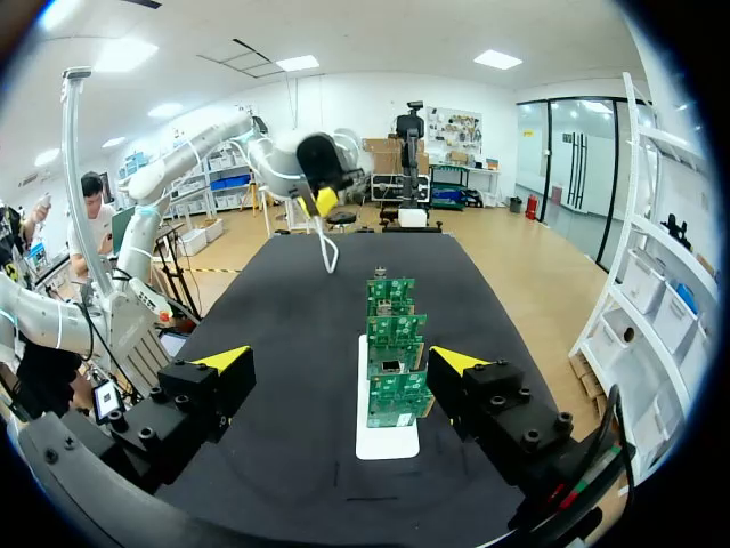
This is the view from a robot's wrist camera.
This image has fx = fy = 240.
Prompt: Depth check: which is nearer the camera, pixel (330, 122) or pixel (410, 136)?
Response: Of pixel (330, 122) and pixel (410, 136), the one in front from the camera's view is pixel (410, 136).

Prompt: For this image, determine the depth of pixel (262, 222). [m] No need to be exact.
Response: Pixel (262, 222) lies at roughly 3.5 m from the camera.

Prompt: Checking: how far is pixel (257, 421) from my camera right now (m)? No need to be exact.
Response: The camera is separated from pixel (257, 421) by 0.3 m.

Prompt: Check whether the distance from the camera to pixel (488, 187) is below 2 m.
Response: Nope.

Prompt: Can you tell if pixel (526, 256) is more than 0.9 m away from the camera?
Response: Yep.

